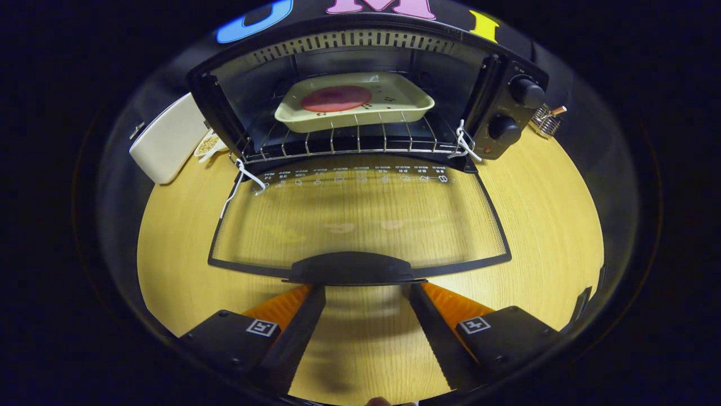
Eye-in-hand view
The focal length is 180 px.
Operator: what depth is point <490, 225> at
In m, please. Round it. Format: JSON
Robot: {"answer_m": 0.17}
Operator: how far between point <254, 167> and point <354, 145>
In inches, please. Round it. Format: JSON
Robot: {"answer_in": 5}
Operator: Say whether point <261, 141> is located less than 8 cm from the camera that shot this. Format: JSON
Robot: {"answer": false}
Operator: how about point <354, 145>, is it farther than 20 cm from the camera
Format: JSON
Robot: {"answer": false}
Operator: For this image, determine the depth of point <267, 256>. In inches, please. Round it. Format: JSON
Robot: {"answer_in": 6}
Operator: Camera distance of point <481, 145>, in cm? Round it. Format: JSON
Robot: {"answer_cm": 16}
